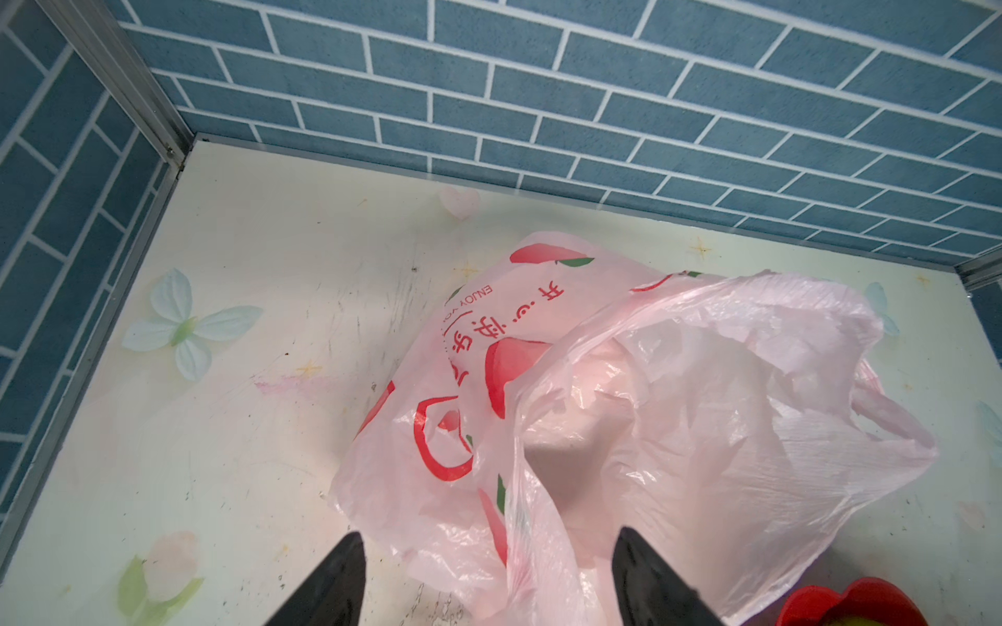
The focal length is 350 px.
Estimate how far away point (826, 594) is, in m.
0.319
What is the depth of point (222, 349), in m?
0.350
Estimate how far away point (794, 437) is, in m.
0.261
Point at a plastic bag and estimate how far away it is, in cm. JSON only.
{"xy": [603, 394], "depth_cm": 39.6}
